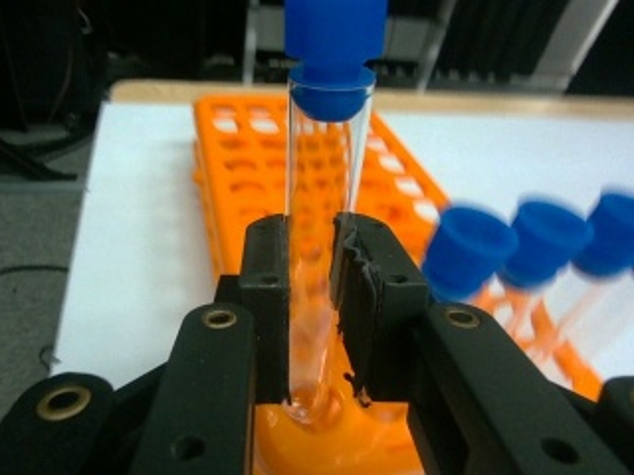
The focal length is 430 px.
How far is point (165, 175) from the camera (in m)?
0.295
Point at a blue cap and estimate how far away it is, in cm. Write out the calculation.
Pixel: (472, 244)
Edges: (439, 229), (488, 278)
Apparent size = sqrt((488 - 439)^2 + (278 - 229)^2) = 69 px
Physical size: about 1.5 cm
Depth = focal length * physical size / apparent size = 430 * 1.5 / 69 = 9.3 cm
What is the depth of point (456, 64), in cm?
227.8
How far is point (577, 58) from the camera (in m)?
2.434
